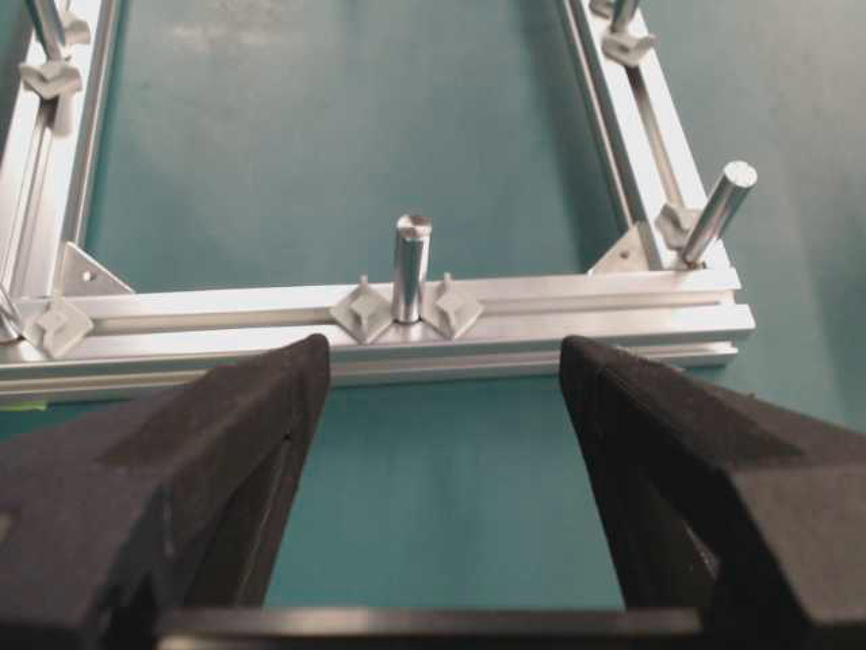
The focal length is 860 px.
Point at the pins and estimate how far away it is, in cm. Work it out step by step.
Location: (409, 266)
Opposite edges: (393, 269), (426, 270)
Size in the image = √((426 − 393)² + (270 − 269)²) = 33 px
Physical size ≈ 1.1 cm
Depth = focal length × physical size / size in the image = 860 × 1.1 / 33 = 28.7 cm
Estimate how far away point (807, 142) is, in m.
0.443
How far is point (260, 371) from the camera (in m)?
0.133
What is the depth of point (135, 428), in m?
0.104
